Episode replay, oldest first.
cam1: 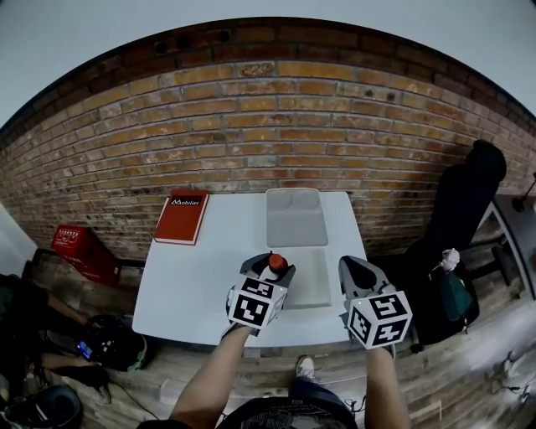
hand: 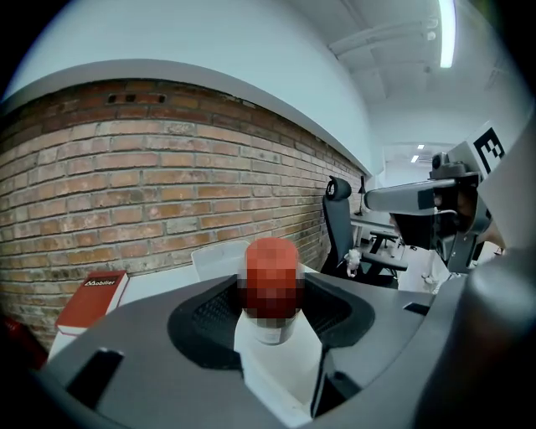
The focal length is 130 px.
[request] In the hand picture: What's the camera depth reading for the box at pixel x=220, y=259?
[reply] roughly 13.1 in
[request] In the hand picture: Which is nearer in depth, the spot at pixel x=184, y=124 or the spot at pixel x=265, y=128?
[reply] the spot at pixel x=184, y=124
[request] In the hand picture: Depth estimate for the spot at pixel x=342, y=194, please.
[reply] roughly 30.8 in
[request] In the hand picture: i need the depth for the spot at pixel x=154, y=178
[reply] roughly 12.0 in
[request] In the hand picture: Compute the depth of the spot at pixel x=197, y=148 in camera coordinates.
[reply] roughly 14.8 in
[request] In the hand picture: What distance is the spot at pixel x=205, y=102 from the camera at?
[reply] roughly 13.7 in
